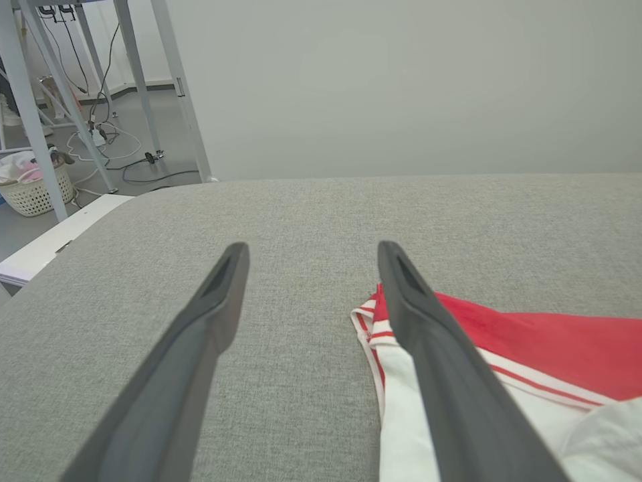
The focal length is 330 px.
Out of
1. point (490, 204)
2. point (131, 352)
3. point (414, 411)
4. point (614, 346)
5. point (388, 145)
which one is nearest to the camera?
point (414, 411)

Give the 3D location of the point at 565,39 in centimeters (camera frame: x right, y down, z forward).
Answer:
(37.2, -30.6, 49.1)

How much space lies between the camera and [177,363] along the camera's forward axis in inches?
2.47

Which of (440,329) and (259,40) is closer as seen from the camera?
(440,329)

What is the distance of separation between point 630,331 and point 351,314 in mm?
172

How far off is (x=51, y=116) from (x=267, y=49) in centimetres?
260.9

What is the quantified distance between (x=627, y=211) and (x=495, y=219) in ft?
0.436

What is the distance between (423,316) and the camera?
79 mm

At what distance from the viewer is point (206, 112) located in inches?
25.04

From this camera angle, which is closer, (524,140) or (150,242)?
(150,242)

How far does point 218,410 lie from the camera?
0.637 feet

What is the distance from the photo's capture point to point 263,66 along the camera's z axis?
1.860ft

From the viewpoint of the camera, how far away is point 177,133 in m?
1.780

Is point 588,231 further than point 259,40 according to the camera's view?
No

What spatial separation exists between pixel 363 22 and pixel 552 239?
0.430 meters

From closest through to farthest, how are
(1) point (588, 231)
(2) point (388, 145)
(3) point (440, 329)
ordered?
(3) point (440, 329) < (1) point (588, 231) < (2) point (388, 145)

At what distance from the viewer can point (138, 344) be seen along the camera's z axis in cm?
23.3

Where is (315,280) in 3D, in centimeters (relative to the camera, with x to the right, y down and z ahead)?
(-0.5, 3.2, 27.0)

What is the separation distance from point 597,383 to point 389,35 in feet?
1.735

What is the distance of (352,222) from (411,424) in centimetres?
19.8

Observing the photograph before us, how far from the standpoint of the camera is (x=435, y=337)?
2.92 inches

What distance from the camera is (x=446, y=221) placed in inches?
12.80

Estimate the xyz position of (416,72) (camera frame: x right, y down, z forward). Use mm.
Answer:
(160, -284, 546)
